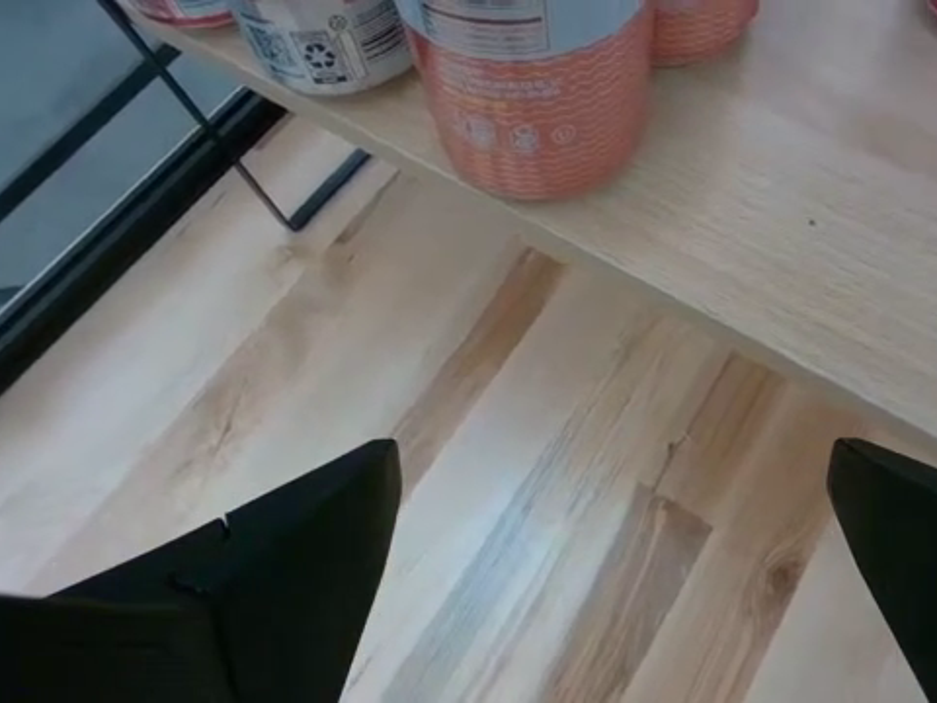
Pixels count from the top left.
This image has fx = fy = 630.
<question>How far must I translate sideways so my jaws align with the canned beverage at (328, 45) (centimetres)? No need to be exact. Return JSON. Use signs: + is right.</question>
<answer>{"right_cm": -8}</answer>
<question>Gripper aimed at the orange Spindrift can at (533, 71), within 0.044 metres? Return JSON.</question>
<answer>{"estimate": false}</answer>
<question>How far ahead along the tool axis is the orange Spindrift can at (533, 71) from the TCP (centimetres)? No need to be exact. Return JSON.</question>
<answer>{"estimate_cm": 6}</answer>
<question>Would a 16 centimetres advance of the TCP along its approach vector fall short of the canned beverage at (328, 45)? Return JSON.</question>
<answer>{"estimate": false}</answer>
